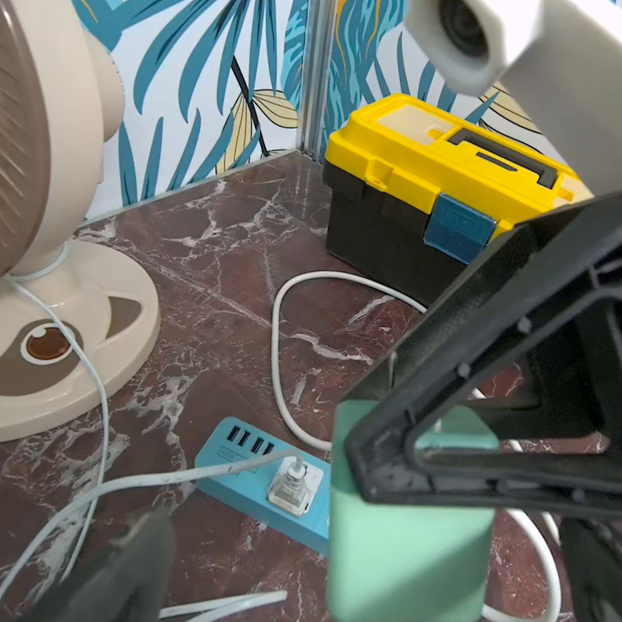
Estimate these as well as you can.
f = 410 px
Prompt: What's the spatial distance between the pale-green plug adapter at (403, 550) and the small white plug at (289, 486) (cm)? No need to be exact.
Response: 24 cm or so.

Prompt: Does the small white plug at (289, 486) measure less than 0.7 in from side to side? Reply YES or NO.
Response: NO

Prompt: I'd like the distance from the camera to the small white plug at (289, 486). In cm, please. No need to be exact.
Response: It's 31 cm away.

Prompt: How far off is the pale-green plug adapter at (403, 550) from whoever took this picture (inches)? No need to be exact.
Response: Close to 4 in.

